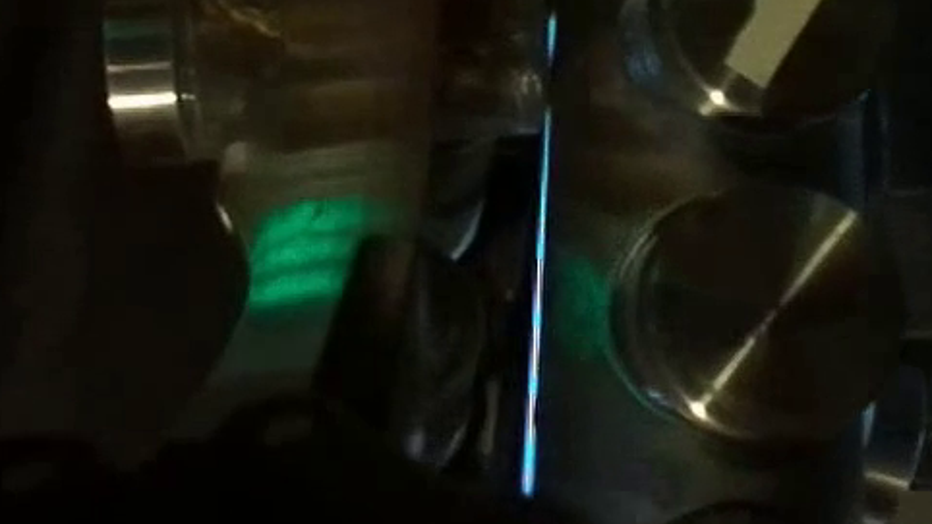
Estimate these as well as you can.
What's the distance from my viewpoint to the plain lid? [cm] Return JSON. Answer: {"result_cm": 23.8}
How wide should I open the fingers to get around the plain lid? [cm] Return JSON. Answer: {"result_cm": 4.9}
Distance of the rack from the lens? [cm] Return JSON. Answer: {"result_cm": 27.6}
Can you estimate how far the rack at (604, 182) is from the plain lid at (766, 314)? [cm] Return JSON. Answer: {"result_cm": 5.0}
